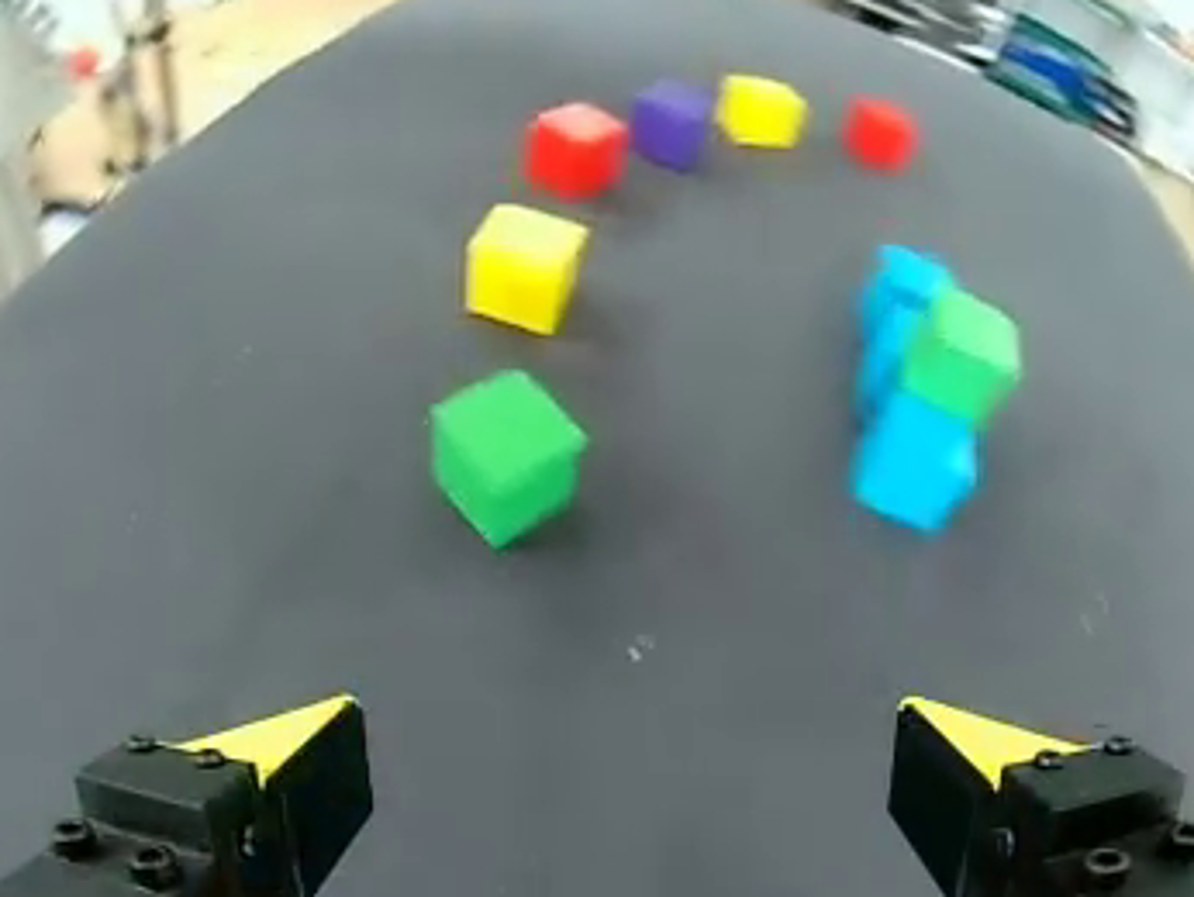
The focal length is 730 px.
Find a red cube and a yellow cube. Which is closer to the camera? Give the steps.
Red cube: pixel (578, 143), depth: about 28.6 cm
Yellow cube: pixel (522, 253), depth: about 23.0 cm
Depths: 23.0 < 28.6
Closer to the camera: yellow cube
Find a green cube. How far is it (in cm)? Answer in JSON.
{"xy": [961, 367], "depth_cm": 21.3}
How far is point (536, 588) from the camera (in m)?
0.194
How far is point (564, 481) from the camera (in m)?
0.200
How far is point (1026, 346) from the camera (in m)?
0.328
